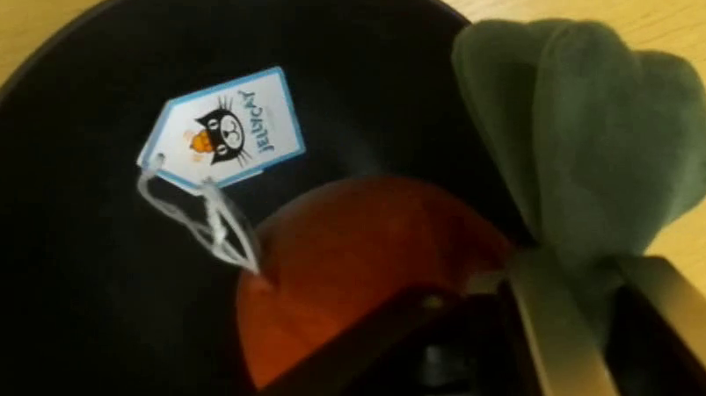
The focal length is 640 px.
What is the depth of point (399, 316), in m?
0.112
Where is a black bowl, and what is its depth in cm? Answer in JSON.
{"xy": [82, 296], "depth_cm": 20.9}
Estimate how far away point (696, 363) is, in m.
0.100
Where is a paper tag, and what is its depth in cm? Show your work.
Position in the image: (227, 133)
Edge pixels: (137, 161), (293, 113)
Size in pixels = √((293 − 137)² + (161 − 113)²) = 163 px
Actual size ≈ 5.3 cm
Depth = focal length × actual size / size in pixels = 640 × 5.3 / 163 = 20.8 cm
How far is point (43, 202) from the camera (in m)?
0.187
